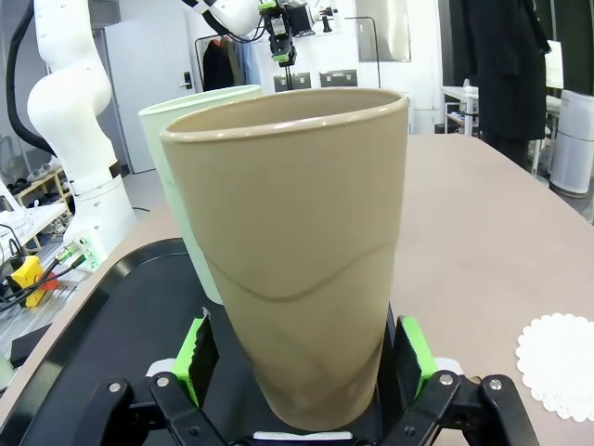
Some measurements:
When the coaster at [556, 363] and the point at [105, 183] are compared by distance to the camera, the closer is the coaster at [556, 363].
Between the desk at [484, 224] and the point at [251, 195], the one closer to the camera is the point at [251, 195].
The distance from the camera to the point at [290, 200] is 8.3 cm.
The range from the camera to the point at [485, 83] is 162.7 cm.
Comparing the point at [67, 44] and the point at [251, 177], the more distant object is the point at [67, 44].
